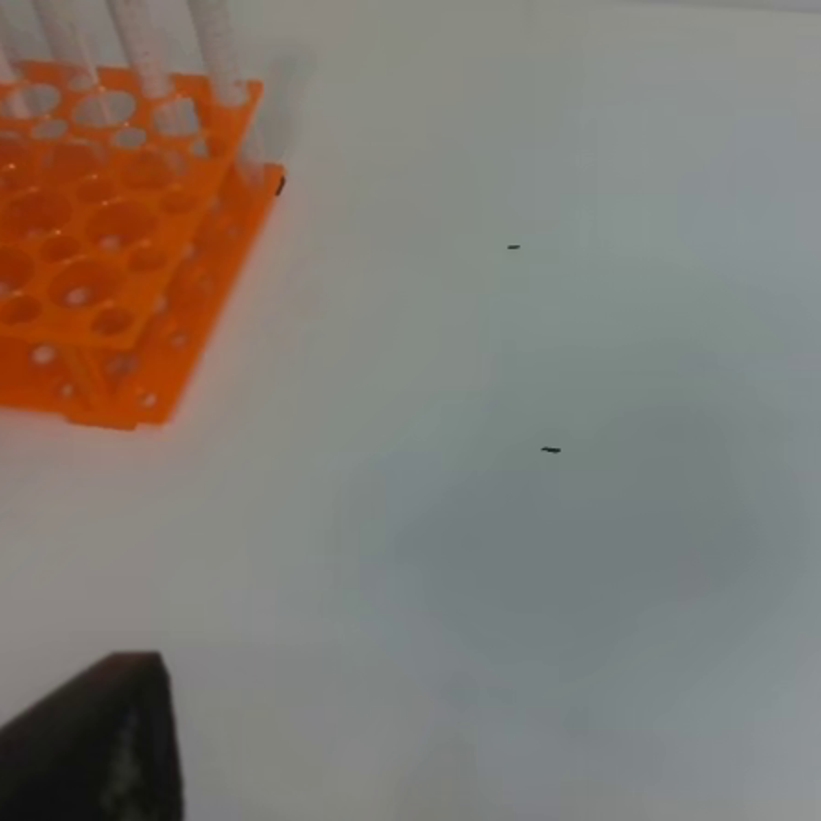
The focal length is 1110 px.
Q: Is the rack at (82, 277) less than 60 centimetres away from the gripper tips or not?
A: yes
